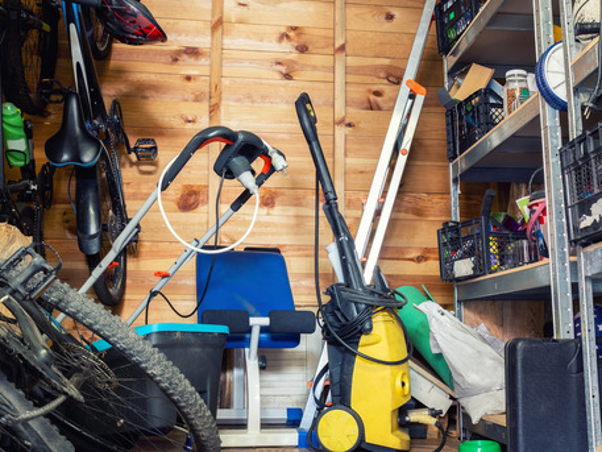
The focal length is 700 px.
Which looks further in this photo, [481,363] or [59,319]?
[481,363]

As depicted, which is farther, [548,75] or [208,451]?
[548,75]

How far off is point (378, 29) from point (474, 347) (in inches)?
63.4

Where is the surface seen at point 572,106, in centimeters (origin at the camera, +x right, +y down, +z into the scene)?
(67, -30, 170)

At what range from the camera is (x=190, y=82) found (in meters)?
3.06

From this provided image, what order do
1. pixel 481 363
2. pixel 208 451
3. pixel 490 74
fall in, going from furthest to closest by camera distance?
pixel 490 74, pixel 481 363, pixel 208 451

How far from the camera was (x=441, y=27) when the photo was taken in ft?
9.50

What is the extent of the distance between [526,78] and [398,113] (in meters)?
0.55

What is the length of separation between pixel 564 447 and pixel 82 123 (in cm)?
193

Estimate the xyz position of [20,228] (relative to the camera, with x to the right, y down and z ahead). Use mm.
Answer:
(-1023, 9, 2603)

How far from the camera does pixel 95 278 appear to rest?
7.69 feet

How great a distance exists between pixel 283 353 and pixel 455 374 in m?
0.84

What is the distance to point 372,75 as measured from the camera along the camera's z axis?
314 centimetres

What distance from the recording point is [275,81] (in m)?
3.10

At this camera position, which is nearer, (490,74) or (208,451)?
(208,451)

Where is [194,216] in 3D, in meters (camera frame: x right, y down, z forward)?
(-0.45, -0.04, 2.96)

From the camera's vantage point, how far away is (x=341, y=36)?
3134mm

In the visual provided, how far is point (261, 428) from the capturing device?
255cm

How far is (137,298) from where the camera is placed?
289cm

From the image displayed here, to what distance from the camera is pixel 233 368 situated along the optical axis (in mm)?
2769

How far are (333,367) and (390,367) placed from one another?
0.63ft

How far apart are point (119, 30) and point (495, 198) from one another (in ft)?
5.65

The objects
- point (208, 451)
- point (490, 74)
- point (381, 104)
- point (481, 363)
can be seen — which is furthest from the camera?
point (381, 104)
